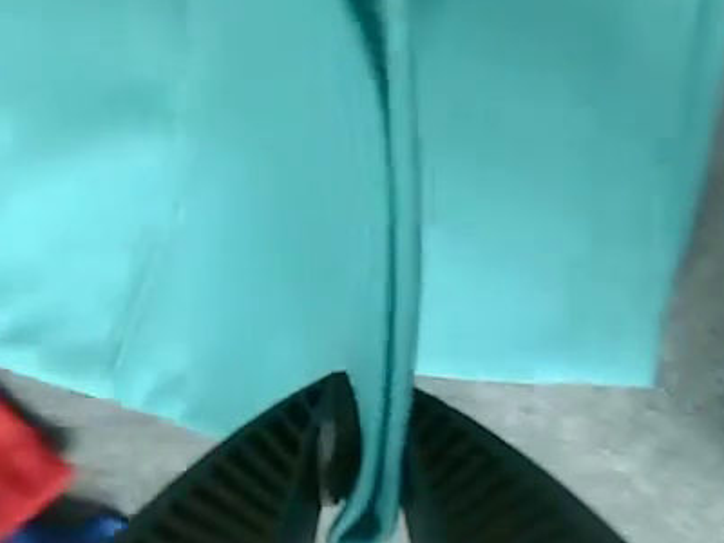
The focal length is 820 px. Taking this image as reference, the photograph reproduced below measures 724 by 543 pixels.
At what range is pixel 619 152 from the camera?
0.197 metres

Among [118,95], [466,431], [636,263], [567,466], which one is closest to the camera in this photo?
[466,431]

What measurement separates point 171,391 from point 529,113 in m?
0.111

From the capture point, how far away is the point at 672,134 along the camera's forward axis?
0.640 feet

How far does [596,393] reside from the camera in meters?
0.223

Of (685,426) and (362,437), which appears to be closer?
(362,437)

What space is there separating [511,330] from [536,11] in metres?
0.082

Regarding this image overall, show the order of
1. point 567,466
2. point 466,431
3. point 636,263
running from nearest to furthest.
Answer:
point 466,431, point 636,263, point 567,466

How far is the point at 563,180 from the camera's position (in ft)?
0.659

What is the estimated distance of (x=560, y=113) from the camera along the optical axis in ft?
0.638

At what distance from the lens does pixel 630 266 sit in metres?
0.208

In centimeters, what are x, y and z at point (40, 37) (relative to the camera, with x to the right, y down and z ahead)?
(-7.1, -5.2, 18.5)

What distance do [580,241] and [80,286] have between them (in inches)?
4.90

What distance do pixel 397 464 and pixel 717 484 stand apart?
5.86 inches

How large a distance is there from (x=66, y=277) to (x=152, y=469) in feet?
0.223

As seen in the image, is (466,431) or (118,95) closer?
(466,431)

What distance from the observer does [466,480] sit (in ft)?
0.350

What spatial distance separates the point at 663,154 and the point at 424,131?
0.195 ft

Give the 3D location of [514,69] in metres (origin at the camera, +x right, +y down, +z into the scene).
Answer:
(0.036, -0.048, 0.191)

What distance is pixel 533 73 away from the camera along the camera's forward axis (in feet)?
0.627

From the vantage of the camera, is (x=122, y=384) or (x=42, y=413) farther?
(x=42, y=413)

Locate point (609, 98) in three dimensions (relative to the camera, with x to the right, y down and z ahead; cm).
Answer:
(5.9, -4.2, 19.2)

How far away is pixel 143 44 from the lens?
0.177 meters
